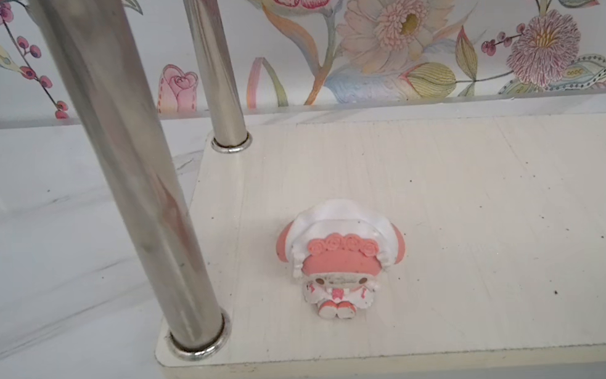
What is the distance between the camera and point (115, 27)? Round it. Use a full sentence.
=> The depth of point (115, 27) is 12 cm.
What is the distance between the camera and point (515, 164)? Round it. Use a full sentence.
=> The depth of point (515, 164) is 29 cm.
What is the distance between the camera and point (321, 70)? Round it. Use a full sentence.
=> The depth of point (321, 70) is 52 cm.
